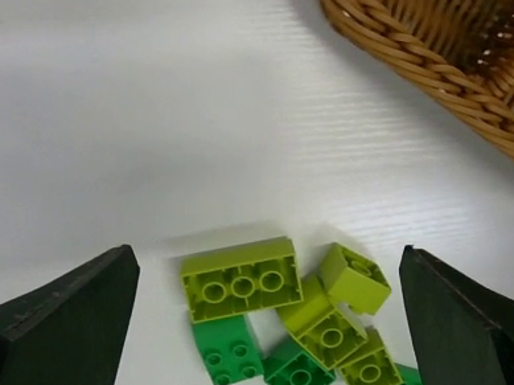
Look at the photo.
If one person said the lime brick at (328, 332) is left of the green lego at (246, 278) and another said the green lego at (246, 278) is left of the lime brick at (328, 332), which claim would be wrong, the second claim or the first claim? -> The first claim.
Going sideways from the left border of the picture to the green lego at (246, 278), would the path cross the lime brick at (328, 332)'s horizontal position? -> No.
